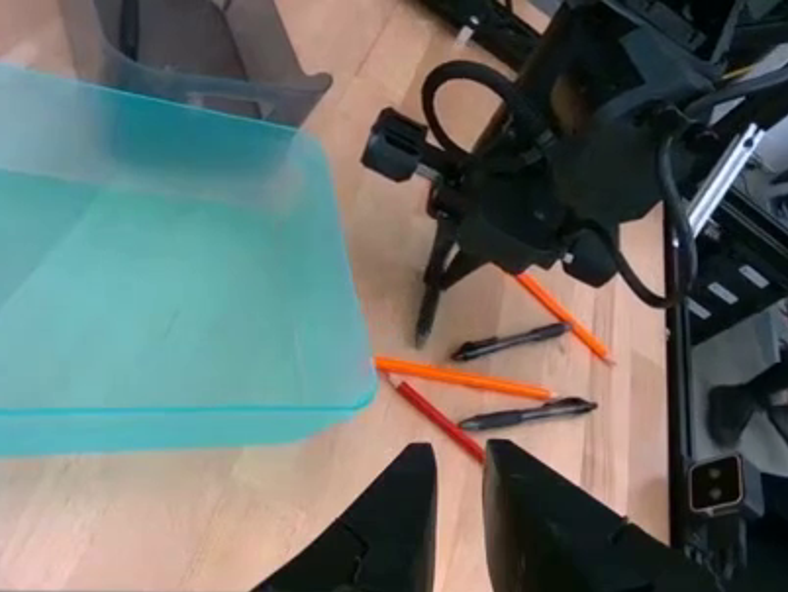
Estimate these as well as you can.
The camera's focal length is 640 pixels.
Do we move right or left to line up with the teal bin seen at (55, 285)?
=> left
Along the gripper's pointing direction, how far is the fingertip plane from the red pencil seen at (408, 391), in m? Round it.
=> 0.29 m
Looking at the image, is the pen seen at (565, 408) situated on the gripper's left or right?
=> right
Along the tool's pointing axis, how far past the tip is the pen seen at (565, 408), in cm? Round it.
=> 35 cm
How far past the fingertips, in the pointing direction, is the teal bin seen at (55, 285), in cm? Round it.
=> 24 cm
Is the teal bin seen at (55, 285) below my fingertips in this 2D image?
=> no
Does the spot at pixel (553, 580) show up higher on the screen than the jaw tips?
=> no
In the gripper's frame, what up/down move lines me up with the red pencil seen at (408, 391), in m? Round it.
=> down 0.11 m
